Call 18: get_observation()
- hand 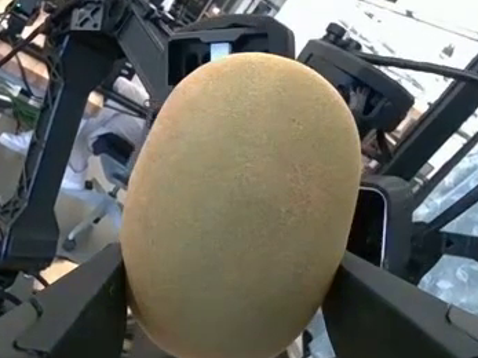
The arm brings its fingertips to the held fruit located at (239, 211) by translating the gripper 0.0 in to the right, 0.9 in up and 0.8 in back.
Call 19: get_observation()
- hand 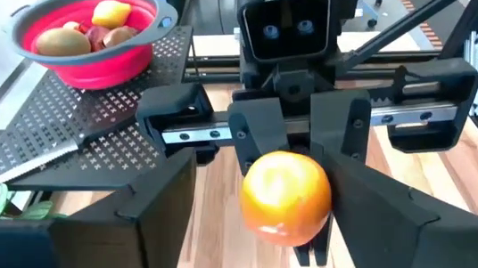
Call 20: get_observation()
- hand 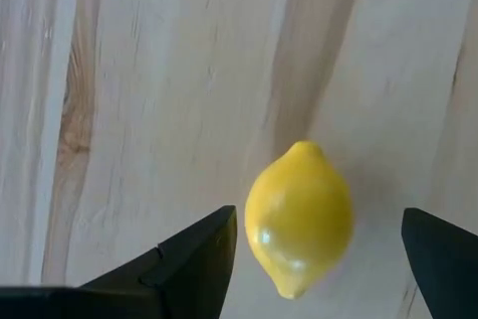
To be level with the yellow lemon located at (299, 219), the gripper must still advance 0.3 in.
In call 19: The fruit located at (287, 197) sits 0.9 in from the gripper's fingertips.
